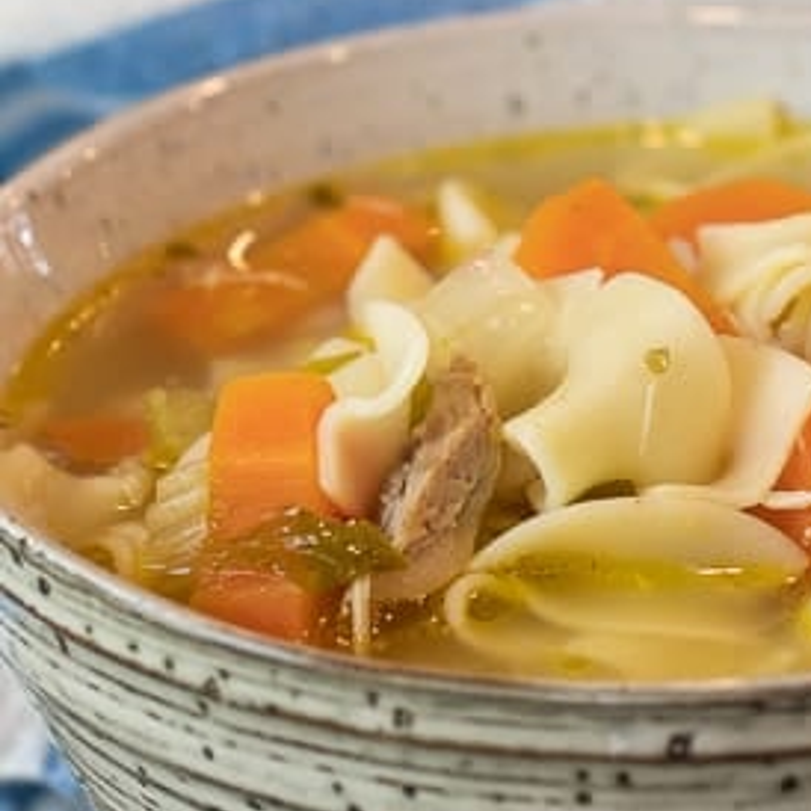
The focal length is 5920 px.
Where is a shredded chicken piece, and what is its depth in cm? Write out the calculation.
Position in the image: (439, 489)
Edges: (401, 599), (478, 371)
Apparent size = √((478 − 401)² + (599 − 371)²) = 241 px
True size ≈ 2.3 cm
Distance = focal length × true size ÷ apparent size = 5920 × 2.3 ÷ 241 = 56.5 cm
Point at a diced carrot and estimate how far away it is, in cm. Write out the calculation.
Position in the image: (282, 273)
Edges: (161, 330), (418, 211)
Apparent size = √((418 − 161)² + (330 − 211)²) = 283 px
True size ≈ 3.0 cm
Distance = focal length × true size ÷ apparent size = 5920 × 3.0 ÷ 283 = 62.8 cm
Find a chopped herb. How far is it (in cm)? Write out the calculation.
Position in the image: (309, 549)
Edges: (205, 560), (398, 549)
Apparent size = √((398 − 205)² + (560 − 549)²) = 193 px
True size ≈ 1.8 cm
Distance = focal length × true size ÷ apparent size = 5920 × 1.8 ÷ 193 = 55.2 cm
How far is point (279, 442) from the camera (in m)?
0.578
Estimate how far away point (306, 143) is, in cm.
65.7
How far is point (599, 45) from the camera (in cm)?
67.0
